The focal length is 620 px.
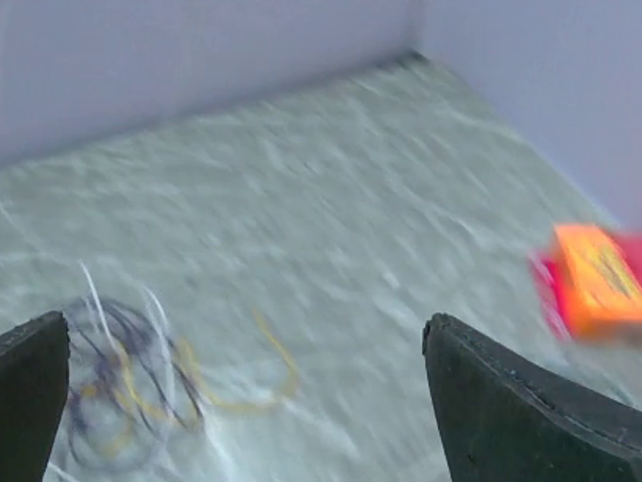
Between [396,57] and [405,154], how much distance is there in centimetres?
23.7

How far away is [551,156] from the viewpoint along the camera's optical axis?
30.76 inches

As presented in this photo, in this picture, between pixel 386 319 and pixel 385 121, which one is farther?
pixel 385 121

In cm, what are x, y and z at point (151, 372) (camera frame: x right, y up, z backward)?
(-15.3, -11.9, -54.2)

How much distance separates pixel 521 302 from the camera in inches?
24.90

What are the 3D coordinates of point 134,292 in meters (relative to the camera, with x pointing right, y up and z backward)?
(-0.185, -0.051, -0.598)

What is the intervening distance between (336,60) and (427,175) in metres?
0.247

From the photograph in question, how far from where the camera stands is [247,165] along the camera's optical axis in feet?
2.407

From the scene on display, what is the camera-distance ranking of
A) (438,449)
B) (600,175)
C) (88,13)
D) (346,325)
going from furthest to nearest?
(600,175)
(88,13)
(346,325)
(438,449)

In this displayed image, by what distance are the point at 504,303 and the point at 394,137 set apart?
26.7 cm

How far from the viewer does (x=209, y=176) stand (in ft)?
2.348

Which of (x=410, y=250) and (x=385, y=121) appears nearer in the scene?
(x=410, y=250)

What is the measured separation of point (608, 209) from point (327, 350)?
0.382 meters

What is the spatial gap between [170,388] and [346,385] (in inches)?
6.14

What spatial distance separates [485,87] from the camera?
845 mm

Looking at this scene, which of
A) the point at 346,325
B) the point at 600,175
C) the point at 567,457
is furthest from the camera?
the point at 600,175

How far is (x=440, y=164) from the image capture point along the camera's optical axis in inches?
29.99

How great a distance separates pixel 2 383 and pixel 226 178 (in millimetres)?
622

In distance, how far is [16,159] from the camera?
0.735 meters

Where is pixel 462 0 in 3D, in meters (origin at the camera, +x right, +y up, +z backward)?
(0.182, 0.313, -0.823)

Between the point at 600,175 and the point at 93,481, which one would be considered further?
the point at 600,175

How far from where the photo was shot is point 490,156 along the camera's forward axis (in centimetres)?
78.0

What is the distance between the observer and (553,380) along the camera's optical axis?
102mm
